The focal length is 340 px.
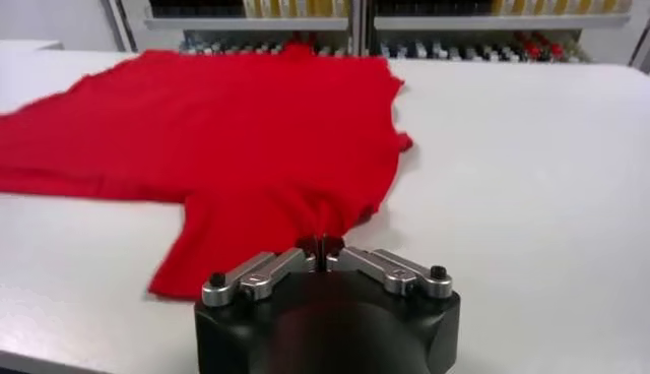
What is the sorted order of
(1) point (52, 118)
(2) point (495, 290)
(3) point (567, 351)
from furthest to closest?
(1) point (52, 118) > (2) point (495, 290) > (3) point (567, 351)

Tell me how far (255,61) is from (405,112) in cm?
32.6

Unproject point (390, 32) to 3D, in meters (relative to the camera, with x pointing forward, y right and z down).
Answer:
(1.505, 0.277, -0.712)

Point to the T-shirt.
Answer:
(222,153)

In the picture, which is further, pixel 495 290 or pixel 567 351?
pixel 495 290

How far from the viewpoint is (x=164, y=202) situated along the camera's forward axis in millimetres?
310

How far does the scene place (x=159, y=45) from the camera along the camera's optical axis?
174.7 centimetres

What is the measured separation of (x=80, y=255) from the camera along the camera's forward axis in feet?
0.852

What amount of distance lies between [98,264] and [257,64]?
457 mm

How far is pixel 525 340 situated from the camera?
19.3 cm

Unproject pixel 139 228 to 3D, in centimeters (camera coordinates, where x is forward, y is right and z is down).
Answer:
(28.2, -16.0, 3.1)

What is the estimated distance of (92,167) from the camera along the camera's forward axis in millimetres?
354

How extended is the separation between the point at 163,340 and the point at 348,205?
0.159m

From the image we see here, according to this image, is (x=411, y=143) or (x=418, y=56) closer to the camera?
(x=411, y=143)

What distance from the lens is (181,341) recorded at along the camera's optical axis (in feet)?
0.659

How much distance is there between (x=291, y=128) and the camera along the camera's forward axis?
40.7 cm

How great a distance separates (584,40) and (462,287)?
177.2 cm

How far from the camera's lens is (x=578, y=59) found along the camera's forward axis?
1.279 m
